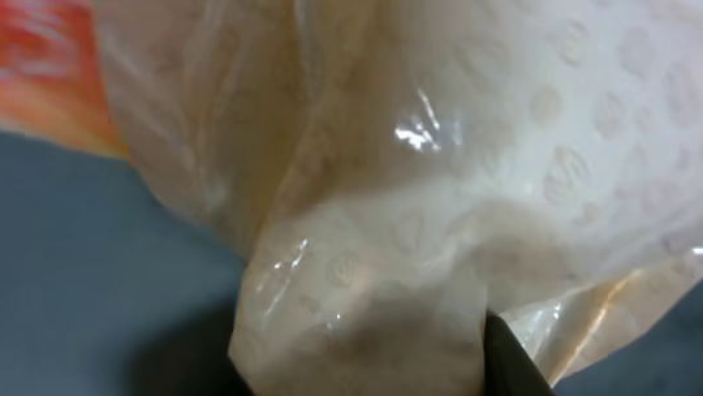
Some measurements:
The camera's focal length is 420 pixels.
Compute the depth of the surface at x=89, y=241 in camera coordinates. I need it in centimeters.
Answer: approximately 10.3 cm
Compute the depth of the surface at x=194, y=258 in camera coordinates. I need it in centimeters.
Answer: approximately 10.5 cm
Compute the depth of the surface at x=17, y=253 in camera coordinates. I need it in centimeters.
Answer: approximately 10.3 cm
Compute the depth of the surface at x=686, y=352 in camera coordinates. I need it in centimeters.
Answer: approximately 11.9 cm
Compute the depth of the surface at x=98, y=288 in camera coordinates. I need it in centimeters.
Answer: approximately 10.7 cm
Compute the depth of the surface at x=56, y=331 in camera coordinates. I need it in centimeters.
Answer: approximately 11.0 cm
